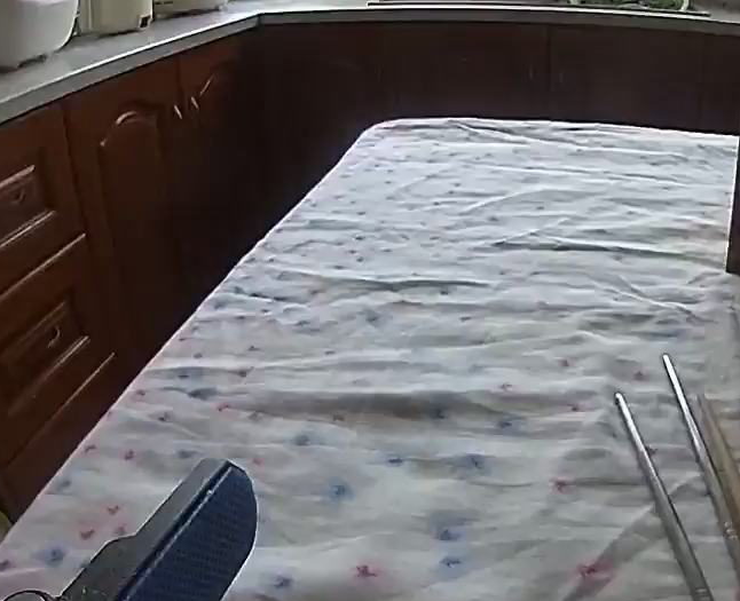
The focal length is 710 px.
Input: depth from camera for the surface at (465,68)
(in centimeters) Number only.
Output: 154
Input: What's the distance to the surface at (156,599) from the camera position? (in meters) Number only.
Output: 0.08
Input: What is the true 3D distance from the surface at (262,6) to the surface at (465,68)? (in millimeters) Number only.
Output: 632
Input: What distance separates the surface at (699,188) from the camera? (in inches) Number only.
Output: 22
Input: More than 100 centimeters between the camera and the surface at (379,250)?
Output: nope
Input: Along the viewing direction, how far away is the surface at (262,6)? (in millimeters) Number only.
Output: 1790
